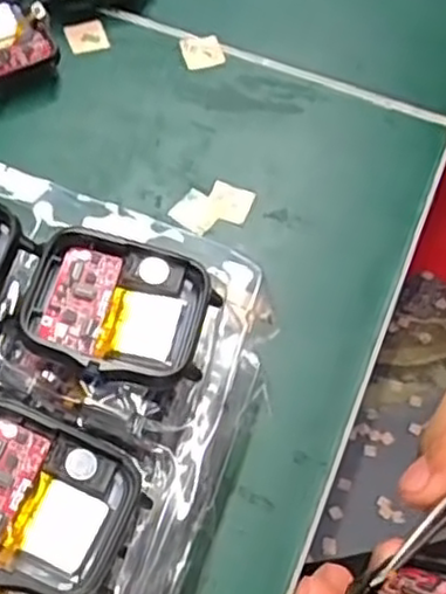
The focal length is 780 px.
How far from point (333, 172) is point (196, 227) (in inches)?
2.27

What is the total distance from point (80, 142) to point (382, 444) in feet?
2.69

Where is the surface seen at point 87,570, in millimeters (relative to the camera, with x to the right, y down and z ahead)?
(-30, 61, 165)

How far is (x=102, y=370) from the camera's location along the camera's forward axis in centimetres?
18.0

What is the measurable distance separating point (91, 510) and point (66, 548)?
0.034ft

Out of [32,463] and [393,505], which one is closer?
[32,463]

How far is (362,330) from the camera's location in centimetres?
27.1

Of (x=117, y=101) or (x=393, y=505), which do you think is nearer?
(x=117, y=101)

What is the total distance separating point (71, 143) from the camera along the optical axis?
295 millimetres

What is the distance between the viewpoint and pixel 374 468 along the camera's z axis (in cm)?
100.7

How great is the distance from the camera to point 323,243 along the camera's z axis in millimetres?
287

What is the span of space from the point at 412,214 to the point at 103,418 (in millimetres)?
159

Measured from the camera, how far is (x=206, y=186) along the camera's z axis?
0.971ft

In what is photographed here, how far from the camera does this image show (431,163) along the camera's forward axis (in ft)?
1.04

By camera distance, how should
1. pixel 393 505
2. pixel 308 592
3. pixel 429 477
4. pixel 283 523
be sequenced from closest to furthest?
pixel 308 592 < pixel 429 477 < pixel 283 523 < pixel 393 505

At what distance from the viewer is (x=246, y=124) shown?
12.37 inches

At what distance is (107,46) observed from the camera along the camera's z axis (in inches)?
12.90

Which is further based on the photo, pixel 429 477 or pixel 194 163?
pixel 194 163

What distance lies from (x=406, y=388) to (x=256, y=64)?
0.83 metres

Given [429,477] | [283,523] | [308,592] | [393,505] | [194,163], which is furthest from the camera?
[393,505]

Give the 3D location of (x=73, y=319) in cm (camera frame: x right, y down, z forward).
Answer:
(-3.7, 0.6, 19.0)

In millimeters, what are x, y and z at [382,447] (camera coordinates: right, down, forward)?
(207, 200, 1030)

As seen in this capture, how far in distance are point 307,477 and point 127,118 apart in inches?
6.08
